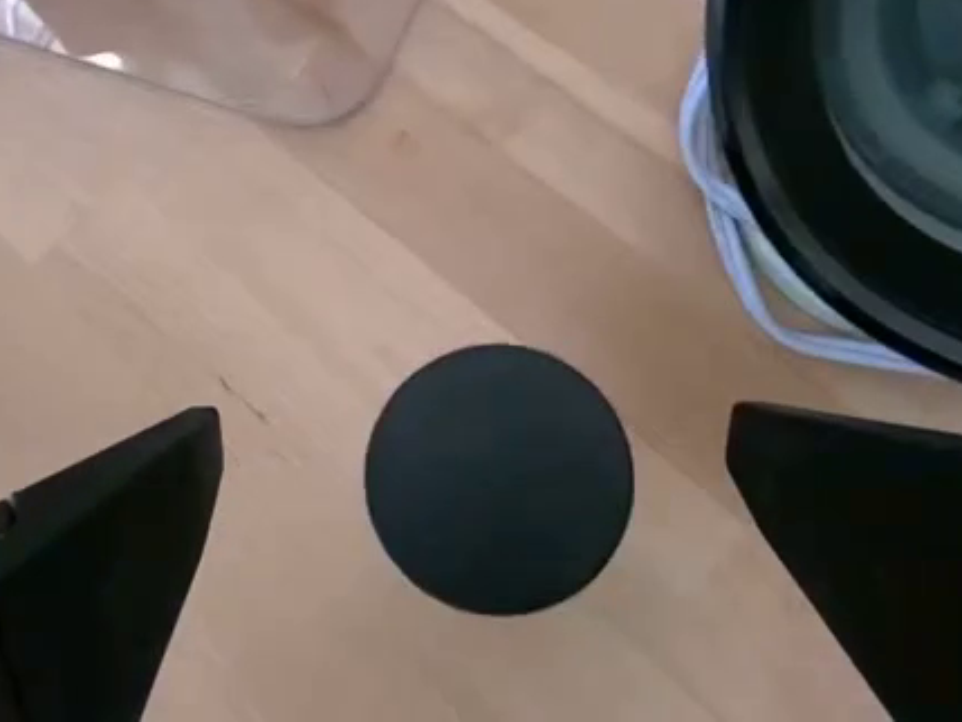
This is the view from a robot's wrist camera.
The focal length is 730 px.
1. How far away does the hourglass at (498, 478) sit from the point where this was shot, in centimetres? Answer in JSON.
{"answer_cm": 12.4}
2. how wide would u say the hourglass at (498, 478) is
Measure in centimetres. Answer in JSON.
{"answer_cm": 4.5}
